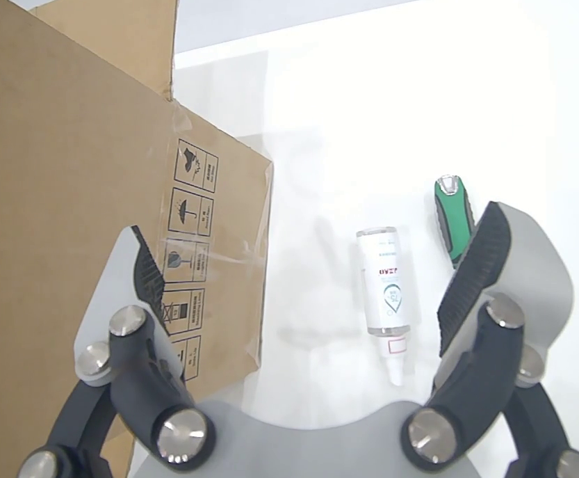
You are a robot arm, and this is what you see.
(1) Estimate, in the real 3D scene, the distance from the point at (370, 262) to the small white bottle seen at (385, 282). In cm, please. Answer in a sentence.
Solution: The distance separating the point at (370, 262) and the small white bottle seen at (385, 282) is roughly 2.2 cm.
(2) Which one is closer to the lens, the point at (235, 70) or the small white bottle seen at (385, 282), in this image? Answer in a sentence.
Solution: Out of the point at (235, 70) and the small white bottle seen at (385, 282), closest to the camera is the small white bottle seen at (385, 282).
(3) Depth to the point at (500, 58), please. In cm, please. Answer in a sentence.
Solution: Judging by eye, the point at (500, 58) is 28.8 cm from the camera.
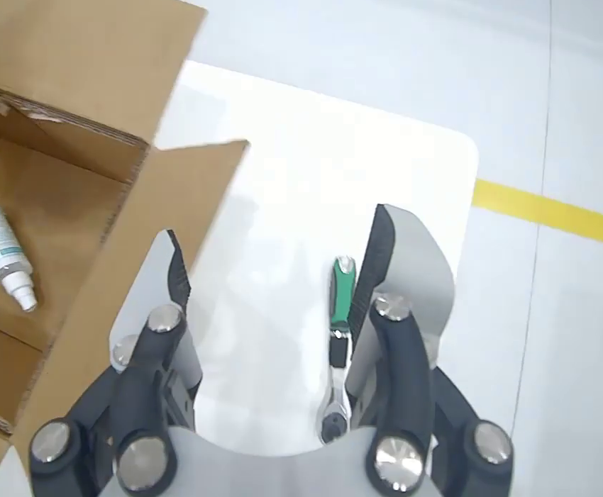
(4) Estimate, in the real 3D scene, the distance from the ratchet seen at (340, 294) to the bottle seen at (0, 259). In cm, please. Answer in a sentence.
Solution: The distance separating the ratchet seen at (340, 294) and the bottle seen at (0, 259) is roughly 37.1 cm.
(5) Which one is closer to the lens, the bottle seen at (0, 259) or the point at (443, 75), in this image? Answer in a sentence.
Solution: Out of the bottle seen at (0, 259) and the point at (443, 75), closest to the camera is the bottle seen at (0, 259).
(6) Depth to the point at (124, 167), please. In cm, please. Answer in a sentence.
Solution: Judging by eye, the point at (124, 167) is 34.4 cm from the camera.
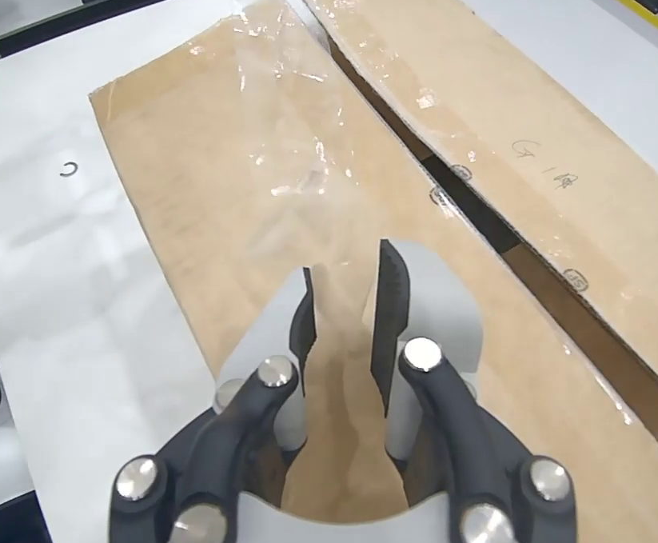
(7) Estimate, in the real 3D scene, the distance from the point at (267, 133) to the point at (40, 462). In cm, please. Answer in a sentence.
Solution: The distance separating the point at (267, 133) and the point at (40, 462) is roughly 27.3 cm.
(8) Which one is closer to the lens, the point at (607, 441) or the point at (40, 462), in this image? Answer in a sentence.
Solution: Out of the point at (607, 441) and the point at (40, 462), closest to the camera is the point at (607, 441).
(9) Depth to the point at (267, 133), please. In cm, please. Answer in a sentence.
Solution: Judging by eye, the point at (267, 133) is 17.9 cm from the camera.
